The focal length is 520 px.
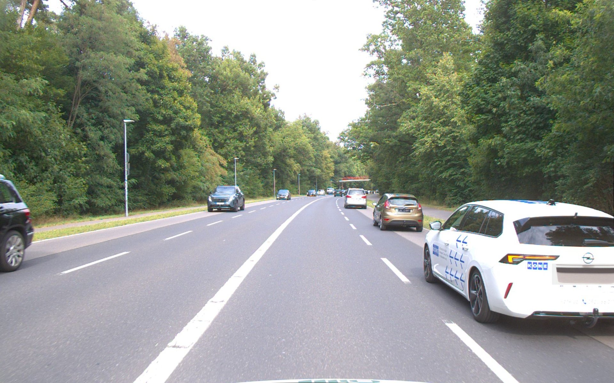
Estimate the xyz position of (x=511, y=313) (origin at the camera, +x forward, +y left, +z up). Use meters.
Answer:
(5.28, -2.05, -1.22)

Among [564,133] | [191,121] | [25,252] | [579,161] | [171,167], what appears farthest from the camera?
[171,167]

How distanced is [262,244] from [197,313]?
8232 mm

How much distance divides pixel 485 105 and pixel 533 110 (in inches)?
114

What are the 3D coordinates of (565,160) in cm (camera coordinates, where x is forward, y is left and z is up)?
(2117, -1040, 111)

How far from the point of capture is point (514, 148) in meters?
24.5

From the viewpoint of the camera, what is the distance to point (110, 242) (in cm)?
1443

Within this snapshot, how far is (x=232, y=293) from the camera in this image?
7736 millimetres

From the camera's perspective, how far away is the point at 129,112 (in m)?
37.2

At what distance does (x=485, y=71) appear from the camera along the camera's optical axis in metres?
27.7

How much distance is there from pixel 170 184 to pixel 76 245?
115 ft

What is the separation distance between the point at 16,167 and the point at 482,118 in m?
22.8

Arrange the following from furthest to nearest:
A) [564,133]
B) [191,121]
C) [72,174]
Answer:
[191,121]
[72,174]
[564,133]

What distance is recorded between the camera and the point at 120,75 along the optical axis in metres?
30.0

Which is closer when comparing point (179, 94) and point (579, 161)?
point (579, 161)

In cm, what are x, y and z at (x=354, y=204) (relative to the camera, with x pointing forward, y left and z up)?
(4319, -354, -130)

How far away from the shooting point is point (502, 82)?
83.8ft

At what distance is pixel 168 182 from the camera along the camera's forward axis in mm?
48450

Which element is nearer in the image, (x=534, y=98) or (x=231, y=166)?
(x=534, y=98)

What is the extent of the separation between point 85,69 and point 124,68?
3.09 meters

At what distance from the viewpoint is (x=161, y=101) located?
1493 inches

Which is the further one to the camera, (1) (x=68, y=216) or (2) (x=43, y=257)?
(1) (x=68, y=216)

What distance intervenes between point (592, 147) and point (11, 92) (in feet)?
77.5
